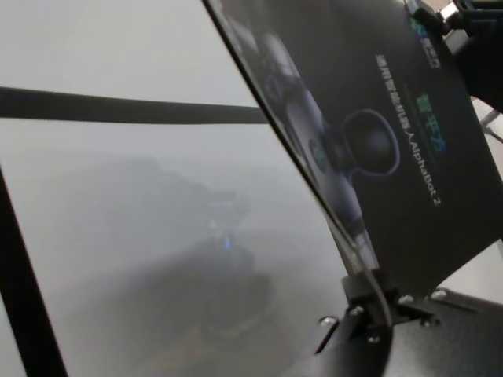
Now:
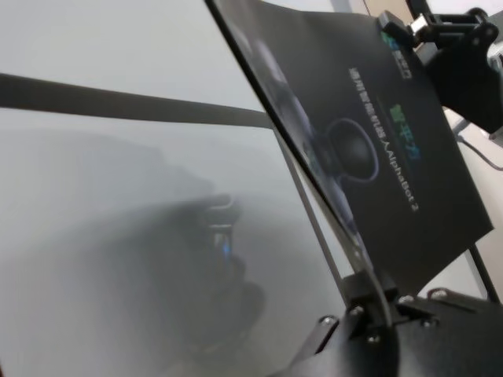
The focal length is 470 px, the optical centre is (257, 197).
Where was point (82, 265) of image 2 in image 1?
[109, 246]
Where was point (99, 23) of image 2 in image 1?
[126, 40]
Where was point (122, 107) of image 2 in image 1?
[145, 113]
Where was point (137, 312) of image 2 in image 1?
[154, 286]
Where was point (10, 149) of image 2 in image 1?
[52, 153]
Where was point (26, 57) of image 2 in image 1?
[64, 75]
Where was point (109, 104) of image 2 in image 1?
[134, 110]
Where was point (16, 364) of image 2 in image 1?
[56, 321]
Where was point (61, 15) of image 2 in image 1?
[94, 36]
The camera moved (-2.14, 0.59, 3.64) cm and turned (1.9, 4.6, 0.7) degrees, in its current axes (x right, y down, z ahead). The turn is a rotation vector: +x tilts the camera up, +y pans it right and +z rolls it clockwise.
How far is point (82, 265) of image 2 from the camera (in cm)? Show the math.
Match in image 1: (109, 246)
Lens distortion: small
Without the rotation = (109, 246) rotated by (-1.9, -4.6, -0.7) degrees = (66, 266)
Shift in x = 66 - 82 = -16 px
Pixels from centre = 66 - 257 = -191 px
Depth = (focal length * move right - pixels from centre * move ahead) / shift = (470 * (-2.14) - (-191) * 3.64) / (-16) = (-1005.8 - (-695.24)) / (-16) = -310.56 / (-16) = 19.4 cm
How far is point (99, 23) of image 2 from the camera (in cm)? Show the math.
Match in image 1: (126, 40)
Lens distortion: small
Without the rotation = (126, 40) rotated by (-1.9, -4.6, -0.7) degrees = (84, 55)
Shift in y = 55 - 23 = 32 px
Pixels from centre = 55 - 197 = -142 px
Depth = (focal length * move down - pixels from centre * move ahead) / shift = (470 * 0.59 - (-142) * 3.64) / 32 = (277.3 - (-516.88)) / 32 = 794.18 / 32 = 24.8 cm
